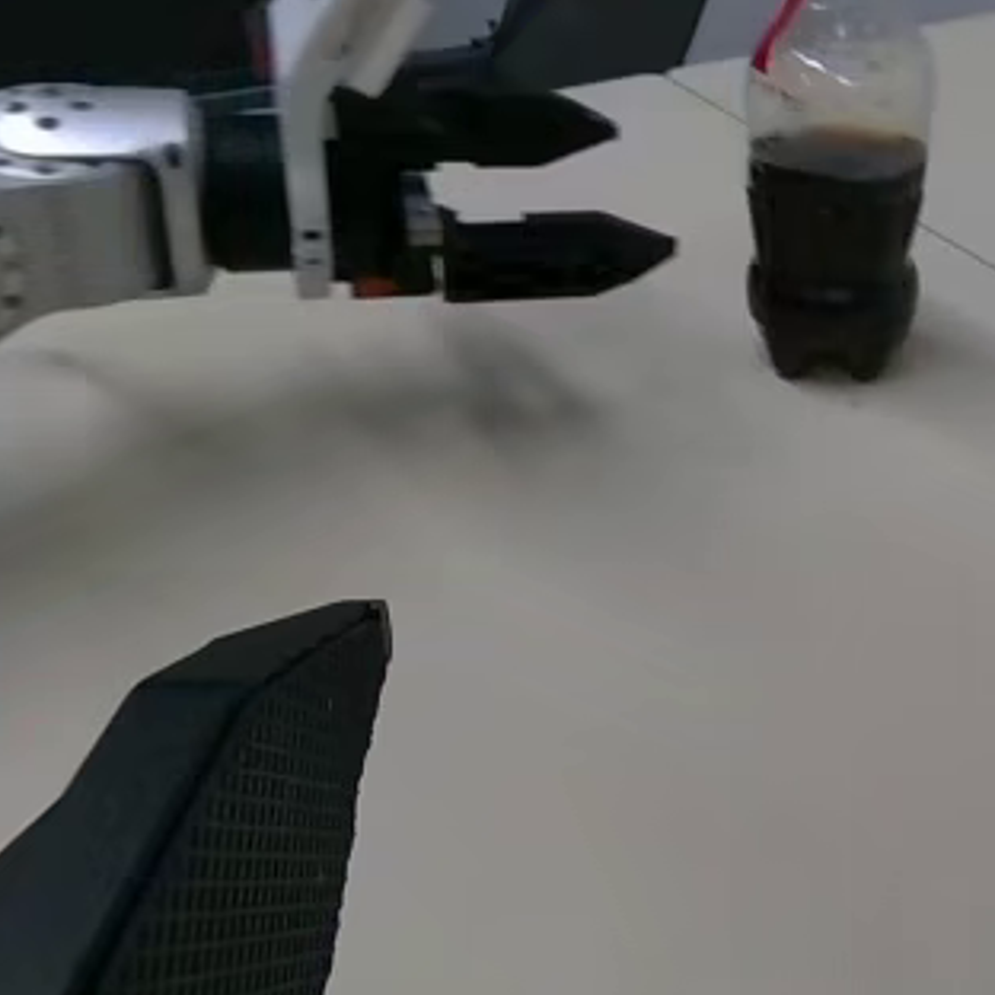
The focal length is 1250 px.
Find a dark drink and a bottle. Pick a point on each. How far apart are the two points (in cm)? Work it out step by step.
Dark drink: pixel (837, 192), depth ≈ 39.9 cm
Bottle: pixel (843, 58), depth ≈ 38.7 cm
Offset across the image ≈ 3.9 cm
Depth offset = 39.9 - 38.7 = 1.2 cm
Straight-line distance = √(offset across the image² + depth offset²) = √(3.9² + 1.2²) = 4.1 cm
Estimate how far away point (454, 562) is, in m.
0.36
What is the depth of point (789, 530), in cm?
37.1
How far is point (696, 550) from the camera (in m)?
0.36
